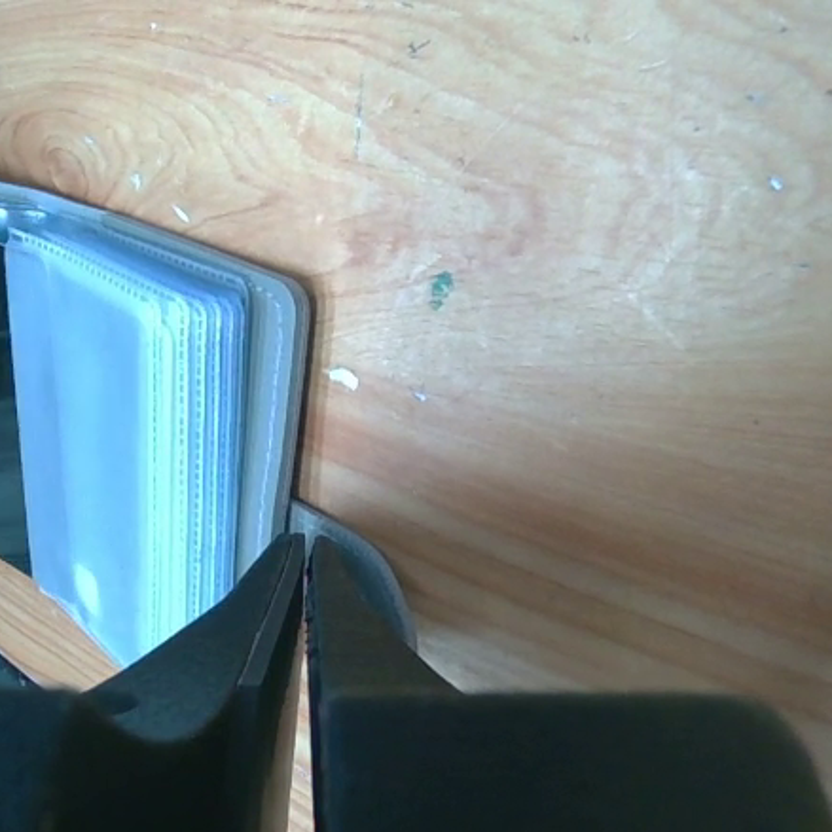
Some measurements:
Aligning the TCP with the small grey bifold card holder at <99, 340> requires a shift to the left.
The approach-axis offset between the TCP and the small grey bifold card holder at <99, 340> is 0.033 m.
